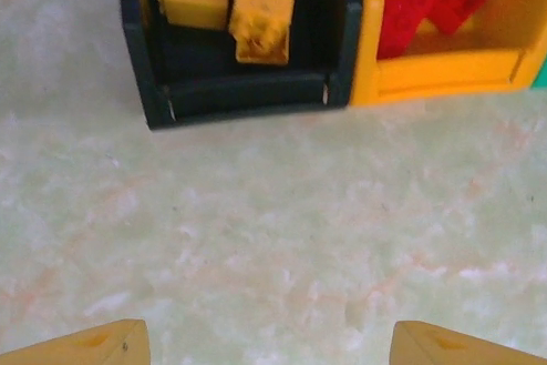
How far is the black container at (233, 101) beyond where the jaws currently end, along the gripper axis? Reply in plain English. To be level with the black container at (233, 101), the gripper must still advance 6.7 in.
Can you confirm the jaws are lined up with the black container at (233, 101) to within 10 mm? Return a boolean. false
